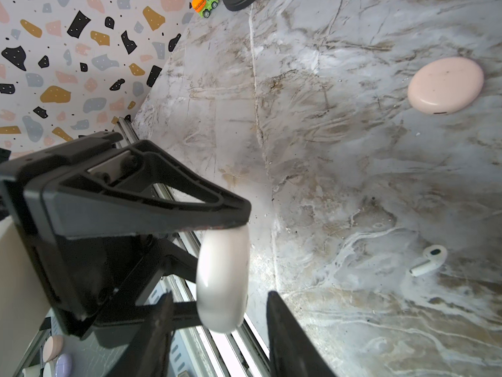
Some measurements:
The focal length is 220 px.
camera to the smooth white pebble-shaped charging case distance pls
=> Approx. 0.088 metres
How wide is the smooth white pebble-shaped charging case, so I know how far to open the claw?
=> Approx. 0.022 metres
